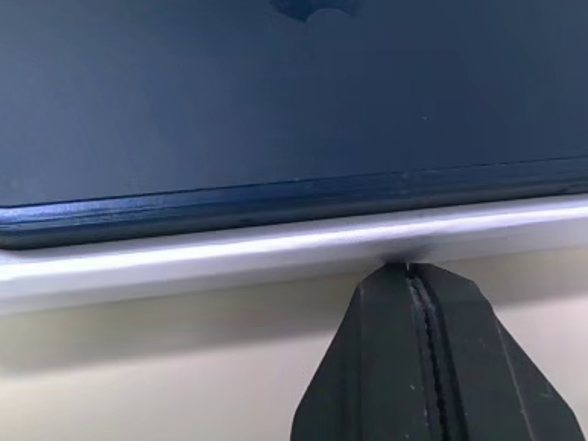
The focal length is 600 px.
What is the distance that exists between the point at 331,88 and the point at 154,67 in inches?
1.04

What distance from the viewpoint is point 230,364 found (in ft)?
0.328

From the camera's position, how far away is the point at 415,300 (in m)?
0.076

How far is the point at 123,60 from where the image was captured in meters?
0.091

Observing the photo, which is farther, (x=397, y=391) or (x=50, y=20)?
(x=50, y=20)

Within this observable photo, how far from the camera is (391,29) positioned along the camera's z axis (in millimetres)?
97

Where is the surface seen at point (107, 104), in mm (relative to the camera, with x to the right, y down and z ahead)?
(-26, -16, 88)

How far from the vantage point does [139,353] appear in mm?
101

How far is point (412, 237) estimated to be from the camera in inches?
3.53

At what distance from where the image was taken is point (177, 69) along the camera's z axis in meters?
0.091

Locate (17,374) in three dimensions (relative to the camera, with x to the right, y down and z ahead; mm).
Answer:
(-44, 25, 100)

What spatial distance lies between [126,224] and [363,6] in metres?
0.051

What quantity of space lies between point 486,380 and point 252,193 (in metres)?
0.041

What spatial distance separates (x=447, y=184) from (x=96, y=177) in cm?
5.0

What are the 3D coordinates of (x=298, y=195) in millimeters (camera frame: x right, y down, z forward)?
(1, -4, 86)

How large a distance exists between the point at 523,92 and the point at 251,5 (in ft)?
0.152

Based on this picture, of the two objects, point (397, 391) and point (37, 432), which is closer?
point (397, 391)

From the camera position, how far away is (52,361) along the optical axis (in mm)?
100

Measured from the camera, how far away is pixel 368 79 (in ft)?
0.306
